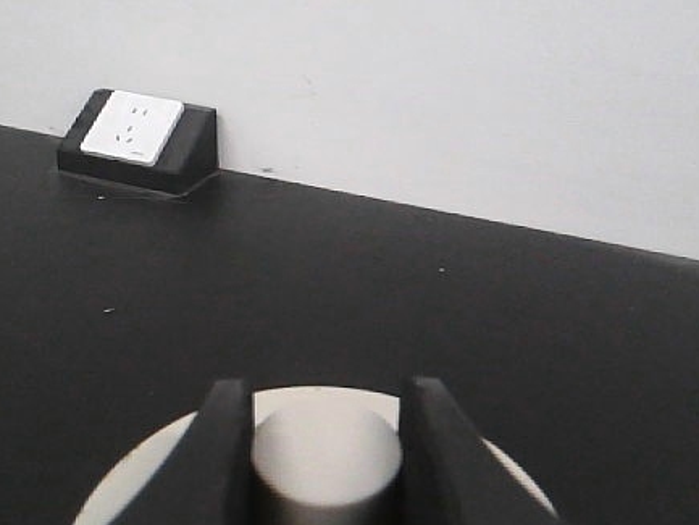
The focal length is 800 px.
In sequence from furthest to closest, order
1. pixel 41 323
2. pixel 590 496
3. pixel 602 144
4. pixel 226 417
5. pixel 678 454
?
pixel 602 144
pixel 41 323
pixel 678 454
pixel 590 496
pixel 226 417

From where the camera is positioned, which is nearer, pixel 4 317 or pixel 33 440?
pixel 33 440

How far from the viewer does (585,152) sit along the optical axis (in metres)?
0.752

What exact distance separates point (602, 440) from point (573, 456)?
2.9 cm

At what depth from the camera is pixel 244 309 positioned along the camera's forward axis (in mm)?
621

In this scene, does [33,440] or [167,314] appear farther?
[167,314]

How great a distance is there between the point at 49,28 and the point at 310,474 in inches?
34.64

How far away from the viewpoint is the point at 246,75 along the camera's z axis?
825mm

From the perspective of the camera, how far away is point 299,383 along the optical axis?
54.1 centimetres

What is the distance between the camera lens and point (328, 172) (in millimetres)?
844

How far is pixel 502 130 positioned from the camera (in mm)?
766

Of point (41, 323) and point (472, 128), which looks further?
point (472, 128)

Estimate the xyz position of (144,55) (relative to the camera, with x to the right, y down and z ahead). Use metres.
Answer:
(-0.222, -0.225, 0.852)

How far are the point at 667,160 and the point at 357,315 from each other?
1.082 feet

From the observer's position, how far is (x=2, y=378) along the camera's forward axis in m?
0.521

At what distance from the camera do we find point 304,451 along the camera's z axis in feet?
0.375

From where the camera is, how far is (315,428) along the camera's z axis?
0.389ft

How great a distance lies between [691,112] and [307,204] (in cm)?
36.4

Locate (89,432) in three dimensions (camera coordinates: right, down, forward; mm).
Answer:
(-158, 103, 482)

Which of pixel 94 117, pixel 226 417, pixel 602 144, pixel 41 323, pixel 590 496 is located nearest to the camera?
pixel 226 417

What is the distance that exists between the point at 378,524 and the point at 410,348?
1.581 feet

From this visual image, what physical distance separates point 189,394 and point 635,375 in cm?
31.5

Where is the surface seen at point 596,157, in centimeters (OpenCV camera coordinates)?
(23.0, -9.8, 75.1)
